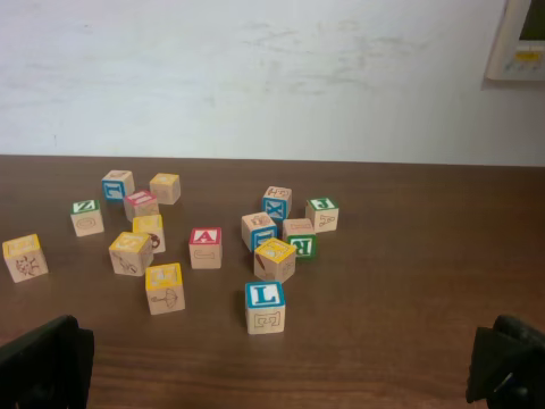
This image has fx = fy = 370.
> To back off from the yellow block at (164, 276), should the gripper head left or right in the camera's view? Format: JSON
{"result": "right"}
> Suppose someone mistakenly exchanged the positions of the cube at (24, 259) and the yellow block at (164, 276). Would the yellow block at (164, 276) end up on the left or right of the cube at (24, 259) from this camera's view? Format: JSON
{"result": "left"}
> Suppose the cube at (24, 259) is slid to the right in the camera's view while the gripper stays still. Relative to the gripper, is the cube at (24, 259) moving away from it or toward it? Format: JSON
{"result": "toward it"}
